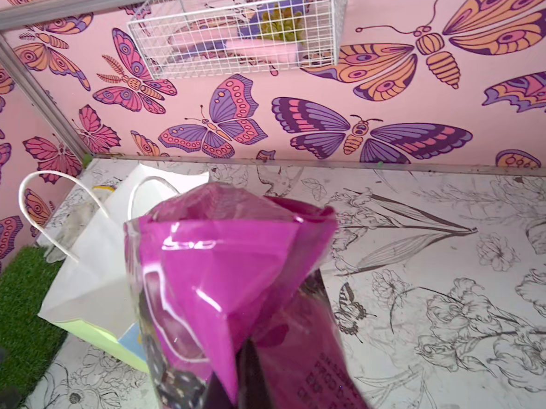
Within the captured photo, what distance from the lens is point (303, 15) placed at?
1.274 ft

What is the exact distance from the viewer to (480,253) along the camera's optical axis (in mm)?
563

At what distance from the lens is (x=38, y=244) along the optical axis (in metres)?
0.72

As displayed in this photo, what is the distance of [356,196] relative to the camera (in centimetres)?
66.1

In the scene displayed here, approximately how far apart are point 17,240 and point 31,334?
300 mm

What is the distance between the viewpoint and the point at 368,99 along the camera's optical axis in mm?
611

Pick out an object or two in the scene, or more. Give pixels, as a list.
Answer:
- magenta-purple grape bag (221, 278)

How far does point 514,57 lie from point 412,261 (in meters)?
0.33

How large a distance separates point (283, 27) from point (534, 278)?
1.663 feet

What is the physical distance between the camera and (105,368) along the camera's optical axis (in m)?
0.54

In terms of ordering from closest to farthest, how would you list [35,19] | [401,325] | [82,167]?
[401,325] → [35,19] → [82,167]

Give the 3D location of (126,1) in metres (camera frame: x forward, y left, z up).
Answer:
(0.499, 0.256, 0.330)

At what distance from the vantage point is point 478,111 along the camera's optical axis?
0.59m

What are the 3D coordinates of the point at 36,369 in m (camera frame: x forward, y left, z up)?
(0.538, 0.432, -0.281)

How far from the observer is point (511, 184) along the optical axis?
0.62 meters

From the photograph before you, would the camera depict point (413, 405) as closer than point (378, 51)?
Yes

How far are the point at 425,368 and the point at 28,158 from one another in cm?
95.9

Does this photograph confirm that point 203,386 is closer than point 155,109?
Yes
